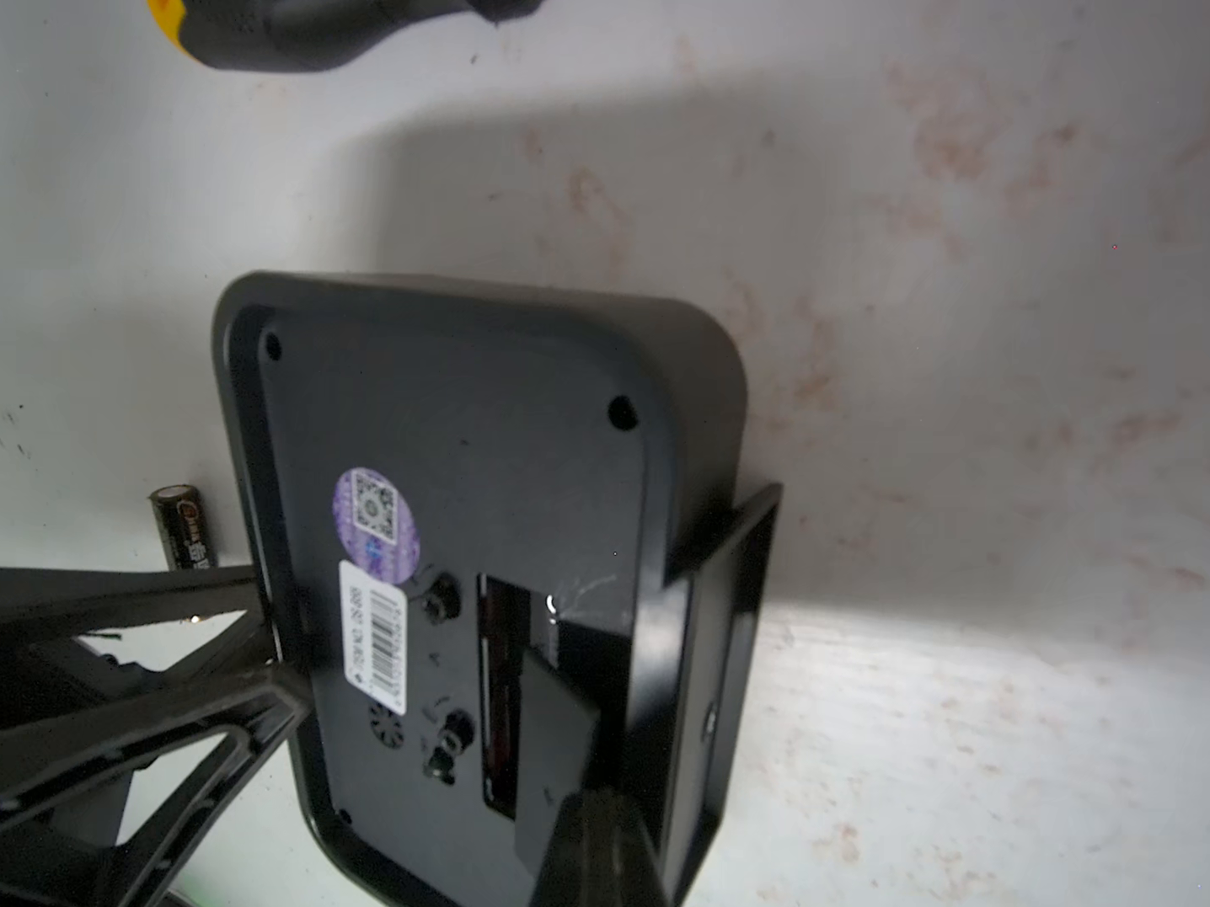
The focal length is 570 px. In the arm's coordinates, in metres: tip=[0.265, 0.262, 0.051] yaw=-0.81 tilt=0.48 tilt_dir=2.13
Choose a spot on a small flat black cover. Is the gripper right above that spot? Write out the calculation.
Small flat black cover: at (557, 743)
Where the gripper would land: (681, 666)
Offset right in the picture ≈ -0.007 m
Offset up in the picture ≈ 0.011 m (as if seen from straight overhead; perspective puts the point's pixel below the landing spot)
Picture right, in the arm's axes = (cos(yaw), sin(yaw)) = (cos(-0.81), sin(-0.81)) = (0.689, -0.724)
Picture up, in the arm's axes = (-sin(yaw), cos(yaw)) = (0.724, 0.689)
Move = offset right · picture right + offset up · picture up = -0.007 · (0.689, -0.724) + 0.011 · (0.724, 0.689) = (0.003, 0.013) m
Goal = tip + move = (0.265, 0.262) + (0.003, 0.013) = (0.268, 0.275) m
Distance to move = √(0.003² + 0.013²) = 0.013 m
Lined up (within 0.02 m)? 0.013 < 0.02, so yes
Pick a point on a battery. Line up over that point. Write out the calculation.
Battery: at (179, 523)
Where the gripper would land: (681, 666)
Offset right in the picture ≈ -0.184 m
Offset up in the picture ≈ 0.001 m
Picture right, in the arm's axes = (cos(yaw), sin(yaw)) = (cos(-0.81), sin(-0.81)) = (0.689, -0.724)
Picture up, in the arm's axes = (-sin(yaw), cos(yaw)) = (0.724, 0.689)
Move = offset right · picture right + offset up · picture up = -0.184 · (0.689, -0.724) + 0.001 · (0.724, 0.689) = (-0.126, 0.134) m
Goal = tip + move = (0.265, 0.262) + (-0.126, 0.134) = (0.139, 0.396) m
Distance to move = √((-0.126)² + 0.134²) = 0.184 m
Already lined up (within 0.02 m)? 0.184 ≥ 0.02, so no
